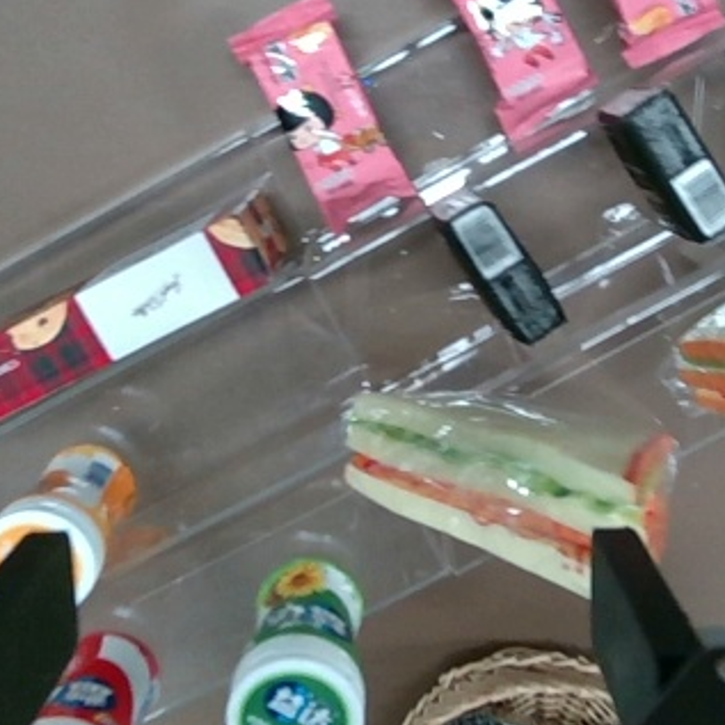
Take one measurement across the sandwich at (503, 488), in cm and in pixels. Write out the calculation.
Actual size ≈ 6.1 cm
Opposite edges: (490, 553), (520, 405)
Size in pixels = sqrt((520 - 490)^2 + (553 - 405)^2) = 151 px
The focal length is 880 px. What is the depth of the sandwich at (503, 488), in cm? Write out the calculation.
Depth = focal length * actual size / size in pixels = 880 * 6.1 / 151 = 35.5 cm
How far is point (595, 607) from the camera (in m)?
0.136
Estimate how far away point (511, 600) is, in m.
0.589
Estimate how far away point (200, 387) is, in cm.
55.9
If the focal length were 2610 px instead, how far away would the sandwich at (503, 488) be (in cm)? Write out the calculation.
Depth = focal length * actual size / size in pixels = 2610 * 6.1 / 151 = 105.4 cm
